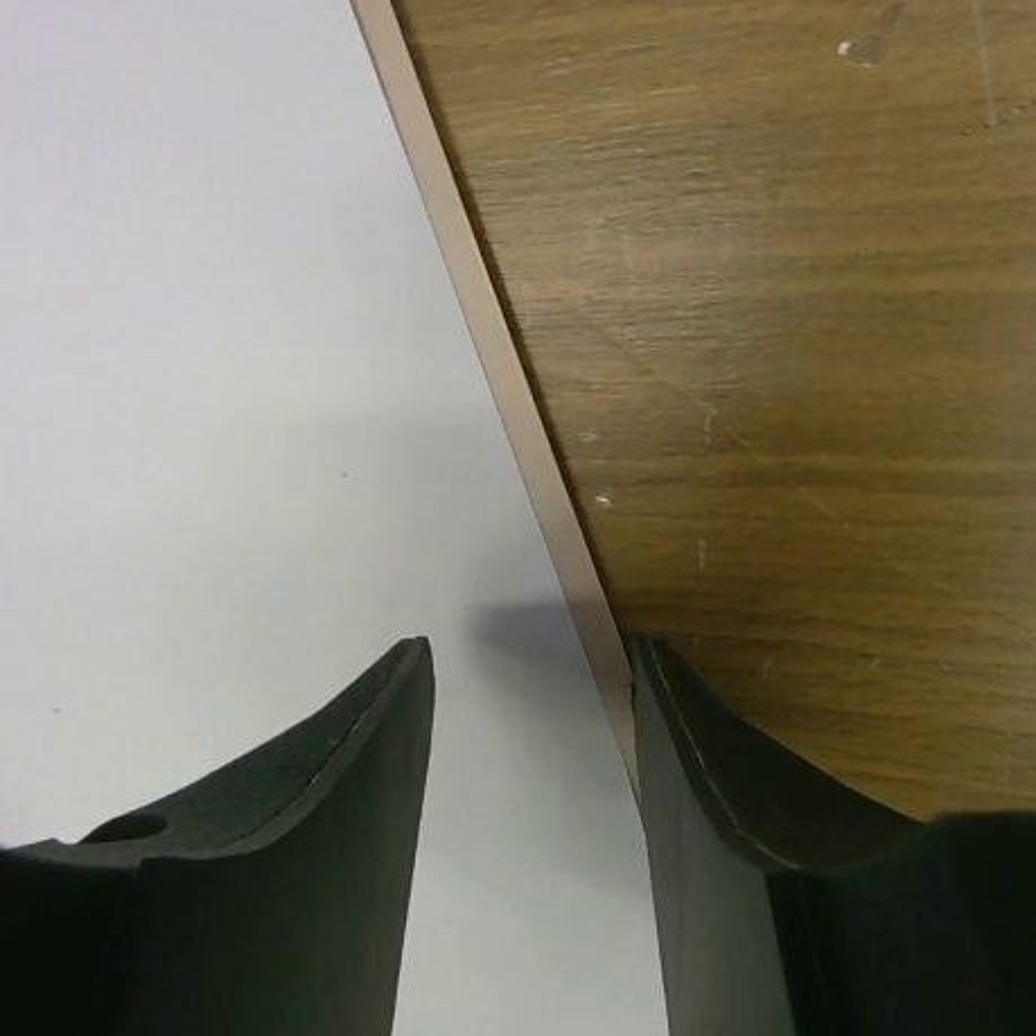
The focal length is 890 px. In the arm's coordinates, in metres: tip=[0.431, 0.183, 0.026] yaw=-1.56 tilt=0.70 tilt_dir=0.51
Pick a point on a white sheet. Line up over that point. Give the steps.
White sheet: at (177, 452)
Spot straight below the gripper: (551, 640)
Offset right in the image ≈ -0.080 m
Offset up in the image ≈ 0.030 m
Image right, in the arm's axes = (cos(yaw), sin(yaw)) = (cos(-1.56), sin(-1.56)) = (0.011, -1.000)
Image up, in the arm's axes = (-sin(yaw), cos(yaw)) = (1.000, 0.011)
Move = offset right × image right + offset up × image up = -0.080 × (0.011, -1.000) + 0.030 × (1.000, 0.011) = (0.029, 0.080) m
Goal = tip + move = (0.431, 0.183) + (0.029, 0.080) = (0.460, 0.263) m
Length of the move = √(0.029² + 0.080²) = 0.085 m
Lined up to begin with (within 0.02 m)? 0.085 ≥ 0.02, so no
